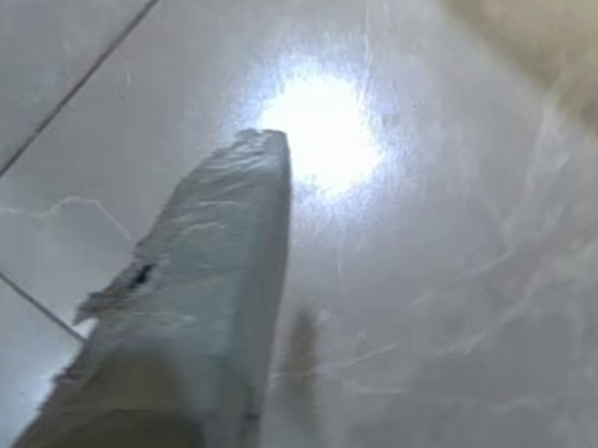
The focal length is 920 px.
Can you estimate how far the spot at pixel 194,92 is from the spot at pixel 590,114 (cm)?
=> about 27.6 centimetres
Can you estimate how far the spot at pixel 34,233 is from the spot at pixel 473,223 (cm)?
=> about 29.0 centimetres
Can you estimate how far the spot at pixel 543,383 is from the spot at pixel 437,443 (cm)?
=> about 8.5 centimetres
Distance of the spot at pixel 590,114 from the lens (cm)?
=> about 63.9 centimetres
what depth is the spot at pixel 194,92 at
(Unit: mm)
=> about 629 millimetres
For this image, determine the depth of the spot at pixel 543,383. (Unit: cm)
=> about 63.4 centimetres
